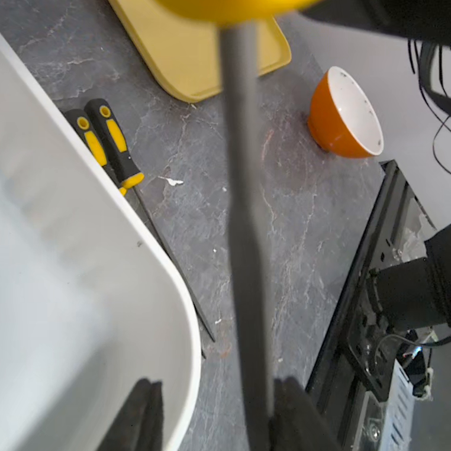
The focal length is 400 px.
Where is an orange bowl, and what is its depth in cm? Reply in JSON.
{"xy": [345, 128], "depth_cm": 46.3}
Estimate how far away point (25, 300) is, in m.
0.20
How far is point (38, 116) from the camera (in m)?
0.18
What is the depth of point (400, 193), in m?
0.64
